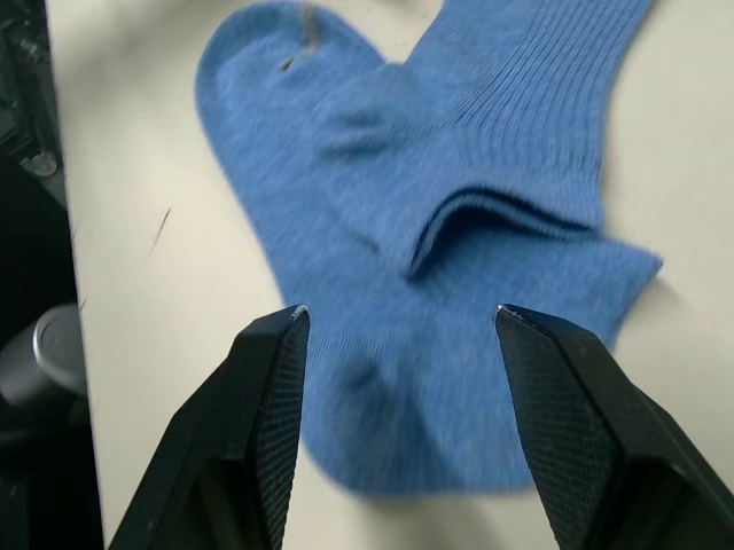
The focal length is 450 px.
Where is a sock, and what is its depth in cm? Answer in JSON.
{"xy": [487, 120], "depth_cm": 15.1}
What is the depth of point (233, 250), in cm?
16.0
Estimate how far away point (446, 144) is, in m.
0.148
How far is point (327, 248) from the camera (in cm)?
14.4
